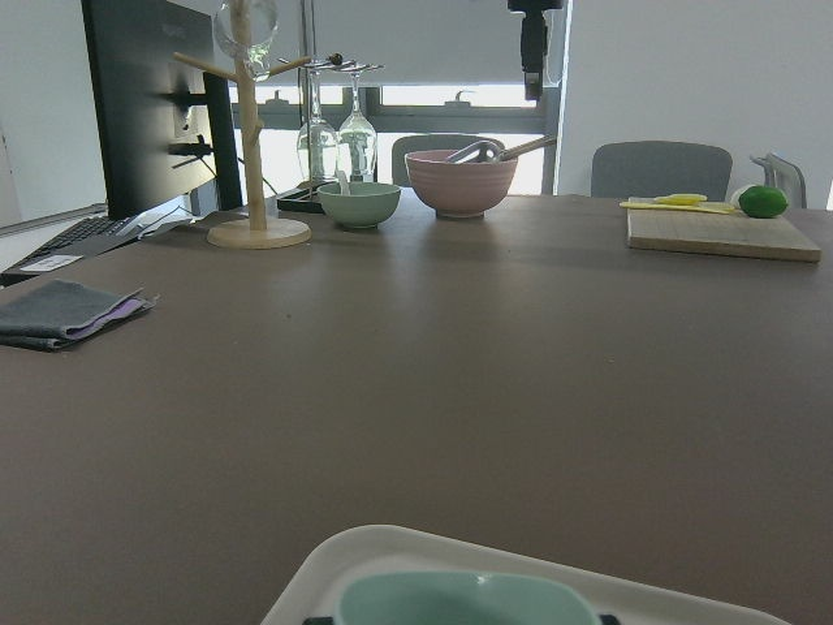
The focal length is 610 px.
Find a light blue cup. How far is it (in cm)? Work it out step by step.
Position in the image: (432, 598)
Endpoints: (340, 598), (582, 598)
Apparent size = 582 - 340 = 242 px
True size ≈ 8.3 cm
Depth = focal length · true size / apparent size = 610 · 8.3 / 242 = 20.9 cm
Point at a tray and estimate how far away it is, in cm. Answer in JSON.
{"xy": [366, 550], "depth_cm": 28.8}
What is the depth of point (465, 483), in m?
0.35
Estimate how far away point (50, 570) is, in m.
0.28
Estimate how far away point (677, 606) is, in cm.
25.4
